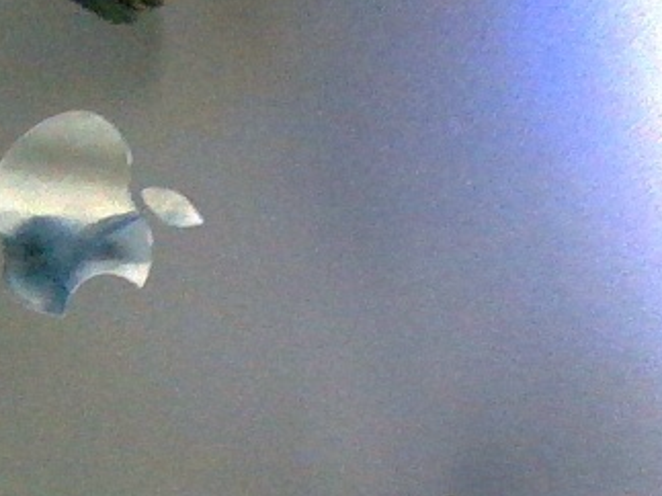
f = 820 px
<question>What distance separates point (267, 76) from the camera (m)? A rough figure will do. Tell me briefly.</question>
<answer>About 0.12 m.</answer>
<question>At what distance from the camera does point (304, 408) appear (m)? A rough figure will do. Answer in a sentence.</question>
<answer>The camera is 0.11 m from point (304, 408).</answer>
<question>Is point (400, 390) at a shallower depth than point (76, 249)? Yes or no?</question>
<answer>Yes</answer>
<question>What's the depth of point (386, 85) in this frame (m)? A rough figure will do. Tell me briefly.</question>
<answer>Estimated at 0.11 m.</answer>
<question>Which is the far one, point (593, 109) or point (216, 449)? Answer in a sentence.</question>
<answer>My answer is point (216, 449).</answer>
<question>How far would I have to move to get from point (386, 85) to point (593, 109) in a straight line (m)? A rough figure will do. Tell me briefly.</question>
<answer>approx 0.03 m</answer>
